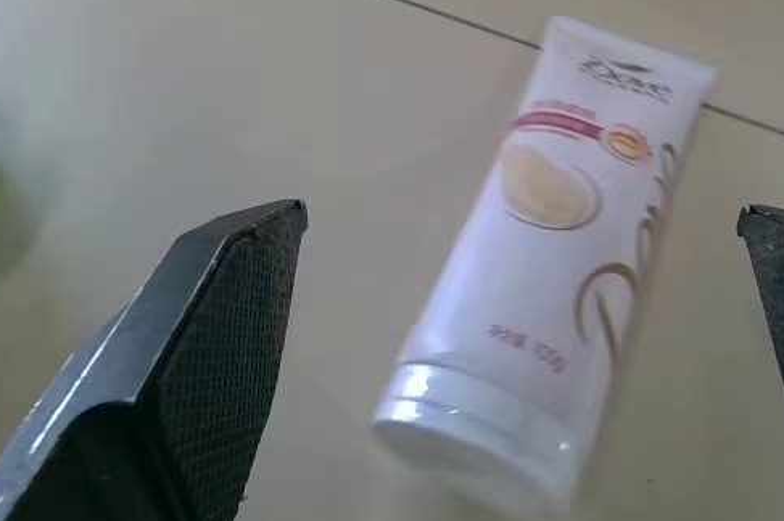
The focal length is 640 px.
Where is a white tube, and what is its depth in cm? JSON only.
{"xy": [493, 401], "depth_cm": 12.5}
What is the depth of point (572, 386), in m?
0.132
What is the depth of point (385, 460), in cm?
13.6
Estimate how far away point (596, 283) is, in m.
0.149
